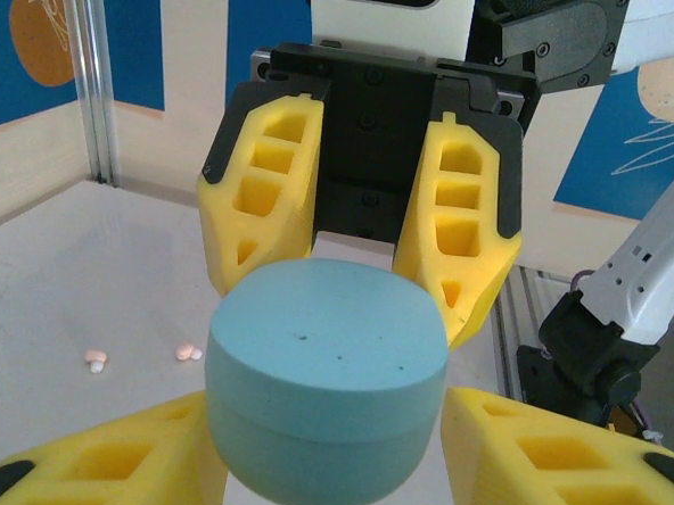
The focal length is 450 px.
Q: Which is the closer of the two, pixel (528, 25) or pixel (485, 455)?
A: pixel (485, 455)
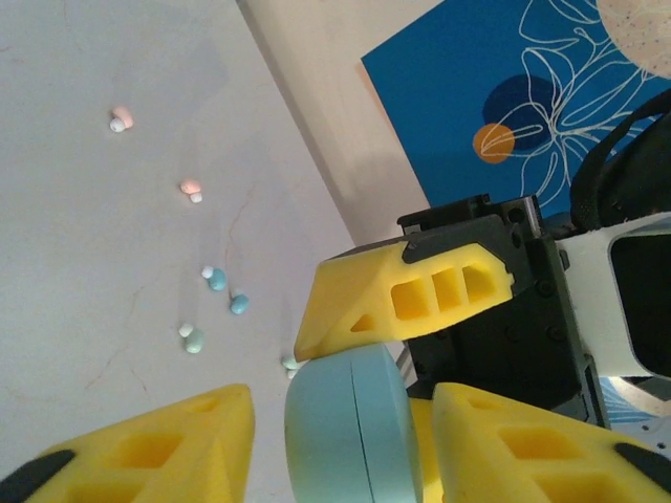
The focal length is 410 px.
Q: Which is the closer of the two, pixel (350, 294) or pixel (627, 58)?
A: pixel (350, 294)
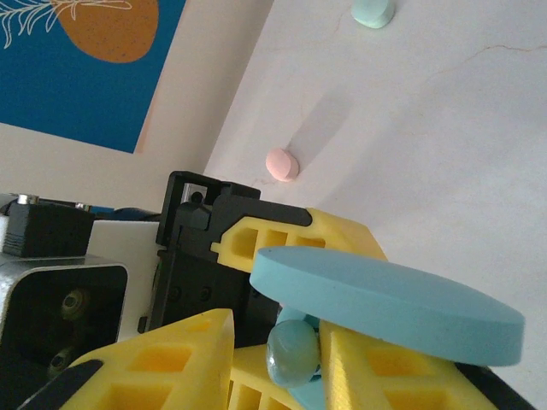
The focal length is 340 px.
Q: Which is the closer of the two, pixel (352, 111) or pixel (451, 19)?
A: pixel (451, 19)
